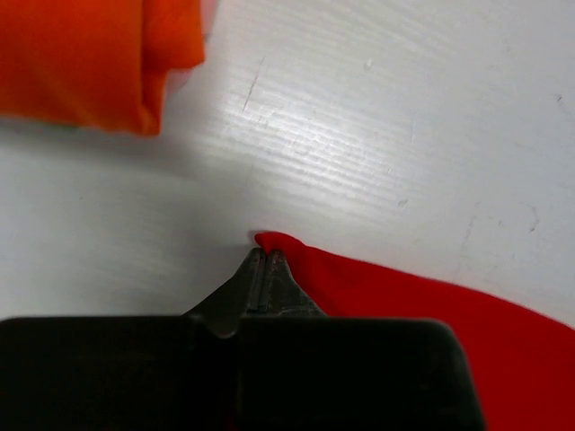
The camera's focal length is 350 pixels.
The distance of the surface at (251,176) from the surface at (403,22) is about 9.0 centimeters.
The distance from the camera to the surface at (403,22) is 14.5 centimeters.
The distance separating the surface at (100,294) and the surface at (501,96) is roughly 19.2 centimeters.
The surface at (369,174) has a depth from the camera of 15.1 centimeters.
